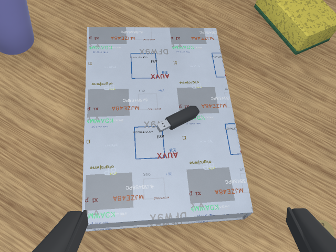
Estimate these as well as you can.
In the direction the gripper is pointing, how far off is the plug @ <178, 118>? 23.0 centimeters
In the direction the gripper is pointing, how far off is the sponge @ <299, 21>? 36.5 centimeters
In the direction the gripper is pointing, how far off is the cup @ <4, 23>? 27.8 centimeters
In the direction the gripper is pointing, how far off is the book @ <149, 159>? 20.4 centimeters
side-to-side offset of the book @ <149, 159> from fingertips left 3.3 centimeters
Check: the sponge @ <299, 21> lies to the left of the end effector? no
